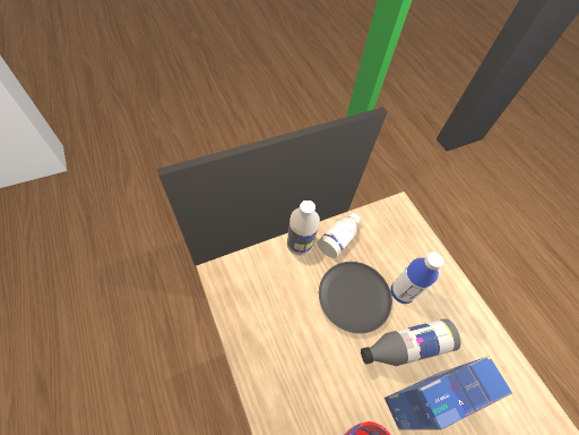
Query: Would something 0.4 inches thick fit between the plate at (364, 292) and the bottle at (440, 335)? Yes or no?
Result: Yes
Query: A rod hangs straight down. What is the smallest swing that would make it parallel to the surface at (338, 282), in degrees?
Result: 89
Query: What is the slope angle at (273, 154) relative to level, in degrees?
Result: 90
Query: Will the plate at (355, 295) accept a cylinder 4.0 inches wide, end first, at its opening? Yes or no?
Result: Yes
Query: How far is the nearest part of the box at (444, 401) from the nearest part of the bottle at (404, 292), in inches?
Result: 5.7
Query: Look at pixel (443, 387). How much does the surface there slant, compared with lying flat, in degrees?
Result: 0
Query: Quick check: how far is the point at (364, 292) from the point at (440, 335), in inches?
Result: 6.7
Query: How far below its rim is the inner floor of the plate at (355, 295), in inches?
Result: 0.4
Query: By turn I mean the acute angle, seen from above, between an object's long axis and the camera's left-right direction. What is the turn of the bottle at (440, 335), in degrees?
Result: 14
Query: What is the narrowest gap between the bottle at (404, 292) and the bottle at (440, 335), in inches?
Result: 2.1
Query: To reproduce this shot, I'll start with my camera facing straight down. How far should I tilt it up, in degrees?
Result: 32
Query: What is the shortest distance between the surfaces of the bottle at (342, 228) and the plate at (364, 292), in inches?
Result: 0.6
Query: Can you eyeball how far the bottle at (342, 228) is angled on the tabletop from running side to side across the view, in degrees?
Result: 50
